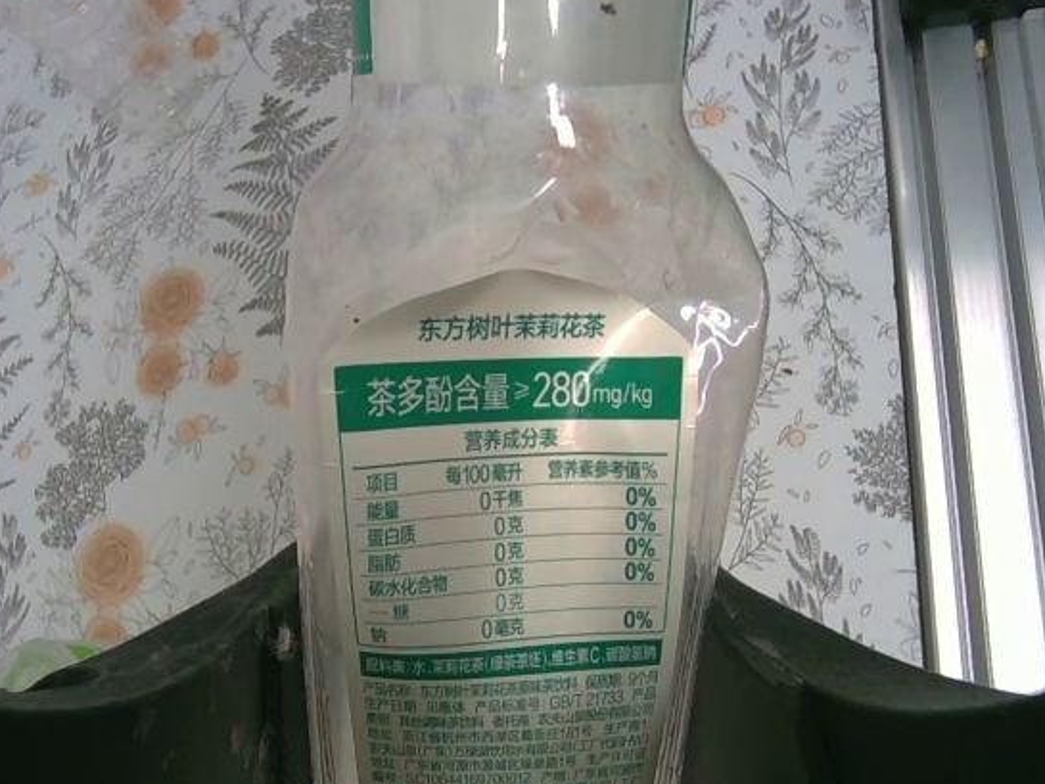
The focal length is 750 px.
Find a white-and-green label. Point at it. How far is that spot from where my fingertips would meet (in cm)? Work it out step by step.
Where the fingertips would meet: pixel (497, 539), depth ≈ 14.9 cm
White-and-green label: pixel (509, 415), depth ≈ 8.4 cm
Forward = object depth − fingertip depth = 8.4 − 14.9 = -6.5 cm
Right of the fingertips ≈ 0.1 cm
Down from the fingertips ≈ -2.2 cm
Total distance = √(forward² + right² + down²) = √((-6.5)² + 0.1² + (-2.2)²) = 6.9 cm
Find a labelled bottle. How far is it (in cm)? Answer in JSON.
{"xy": [526, 313], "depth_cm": 8.1}
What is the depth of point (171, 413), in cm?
40.1
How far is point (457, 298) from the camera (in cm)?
8.0
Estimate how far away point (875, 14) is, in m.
0.371
